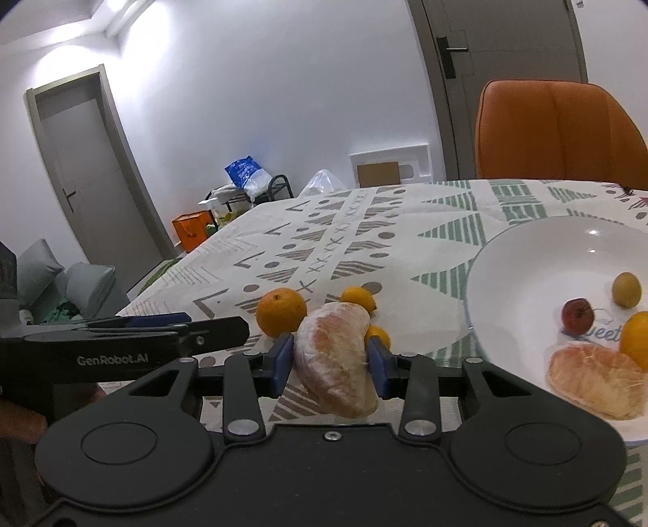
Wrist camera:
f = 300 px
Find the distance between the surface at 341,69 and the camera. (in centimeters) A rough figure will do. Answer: The distance between the lens and the surface at 341,69 is 141 cm.
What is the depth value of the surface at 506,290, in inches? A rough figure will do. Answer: The surface at 506,290 has a depth from the camera of 8 in.
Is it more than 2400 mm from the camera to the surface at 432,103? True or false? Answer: False
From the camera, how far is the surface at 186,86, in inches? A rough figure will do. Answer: The depth of the surface at 186,86 is 69 in.
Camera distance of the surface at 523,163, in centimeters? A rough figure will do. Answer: Along the camera's viewing axis, the surface at 523,163 is 52 cm out.
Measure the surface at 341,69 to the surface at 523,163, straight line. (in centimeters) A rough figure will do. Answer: In the real scene, the surface at 341,69 and the surface at 523,163 are separated by 129 cm, point to point.
